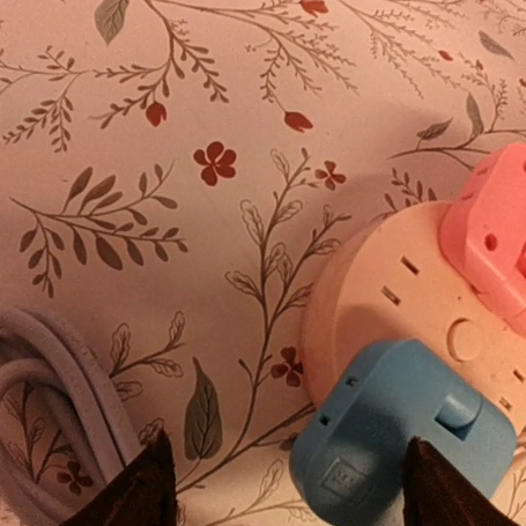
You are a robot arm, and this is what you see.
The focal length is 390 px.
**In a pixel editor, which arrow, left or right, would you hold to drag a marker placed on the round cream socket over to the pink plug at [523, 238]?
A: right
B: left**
A

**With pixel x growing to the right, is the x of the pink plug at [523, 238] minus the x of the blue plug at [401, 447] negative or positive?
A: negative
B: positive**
B

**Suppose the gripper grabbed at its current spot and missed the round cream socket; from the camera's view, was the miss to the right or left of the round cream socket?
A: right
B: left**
B

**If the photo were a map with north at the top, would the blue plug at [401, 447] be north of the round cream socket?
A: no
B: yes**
A

